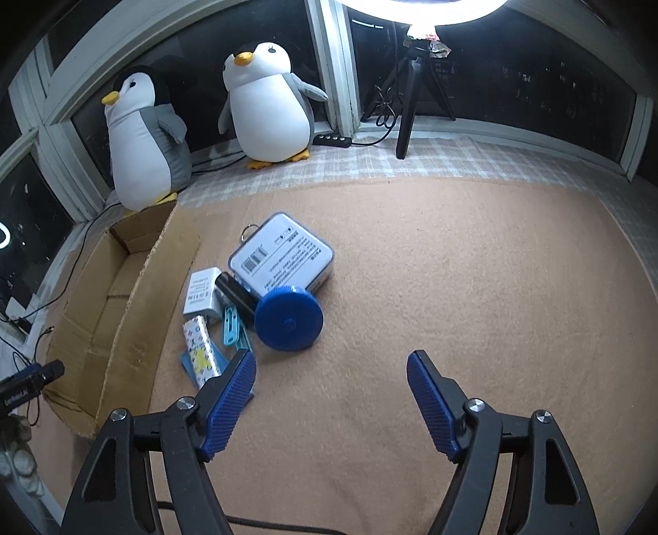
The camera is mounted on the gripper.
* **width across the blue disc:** 49mm
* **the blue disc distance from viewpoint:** 176mm
